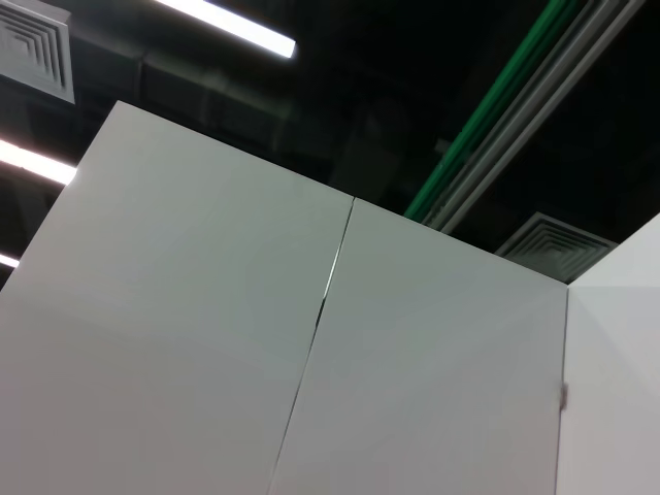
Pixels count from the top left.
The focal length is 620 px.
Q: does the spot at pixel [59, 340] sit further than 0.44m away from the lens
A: yes
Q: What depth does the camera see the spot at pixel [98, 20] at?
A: 2.34m
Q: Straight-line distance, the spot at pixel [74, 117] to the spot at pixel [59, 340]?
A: 2.37m
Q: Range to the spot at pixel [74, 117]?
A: 2.85m
